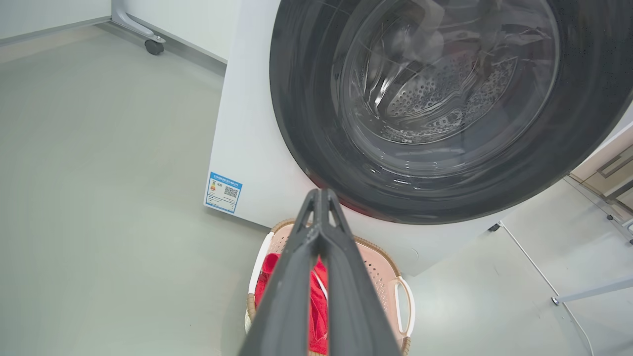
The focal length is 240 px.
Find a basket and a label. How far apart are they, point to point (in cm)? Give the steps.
Basket: at (383, 271), depth ≈ 52.4 cm
Label: at (223, 191), depth ≈ 54.5 cm
Offset across the image ≈ 39.7 cm
Depth offset = 54.5 − 52.4 = 2.1 cm
Distance = √(offset across the image² + depth offset²) = √(39.7² + 2.1²) = 39.8 cm
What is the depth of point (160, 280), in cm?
44.5
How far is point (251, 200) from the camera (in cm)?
55.0
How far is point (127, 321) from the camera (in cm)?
38.1
